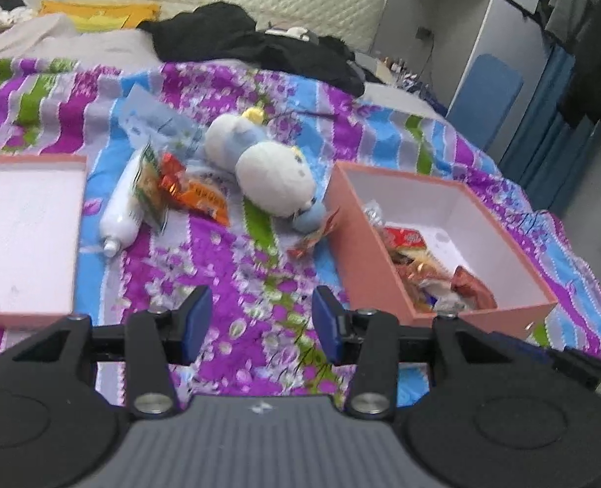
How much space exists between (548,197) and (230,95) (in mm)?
2301

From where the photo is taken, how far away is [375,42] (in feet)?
6.59

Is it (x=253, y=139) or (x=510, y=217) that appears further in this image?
(x=510, y=217)

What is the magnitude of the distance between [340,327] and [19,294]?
0.44m

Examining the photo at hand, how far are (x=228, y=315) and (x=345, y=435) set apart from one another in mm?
386

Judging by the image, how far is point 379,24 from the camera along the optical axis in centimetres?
193.5

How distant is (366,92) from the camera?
1193mm

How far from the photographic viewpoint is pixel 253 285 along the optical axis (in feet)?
1.68

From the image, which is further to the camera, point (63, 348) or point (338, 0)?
point (338, 0)

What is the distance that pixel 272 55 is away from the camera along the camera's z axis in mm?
930

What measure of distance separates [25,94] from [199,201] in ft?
1.70

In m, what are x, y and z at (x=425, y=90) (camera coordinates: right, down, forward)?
(0.793, -0.927, 2.048)

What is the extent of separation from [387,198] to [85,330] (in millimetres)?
668

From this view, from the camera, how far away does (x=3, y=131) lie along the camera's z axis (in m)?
0.57

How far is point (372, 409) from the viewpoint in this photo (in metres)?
0.06

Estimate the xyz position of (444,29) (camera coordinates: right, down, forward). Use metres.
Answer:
(0.954, -1.318, 1.910)

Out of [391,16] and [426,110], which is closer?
[426,110]

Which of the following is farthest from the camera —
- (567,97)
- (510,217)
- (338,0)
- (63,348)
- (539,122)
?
(539,122)

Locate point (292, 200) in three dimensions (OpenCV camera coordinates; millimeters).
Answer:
(-13, -67, 574)

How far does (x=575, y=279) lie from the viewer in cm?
77.6

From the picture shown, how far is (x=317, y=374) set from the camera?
0.42 metres

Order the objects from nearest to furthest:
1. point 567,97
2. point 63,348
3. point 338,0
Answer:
point 63,348
point 567,97
point 338,0

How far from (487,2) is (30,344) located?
7.593ft
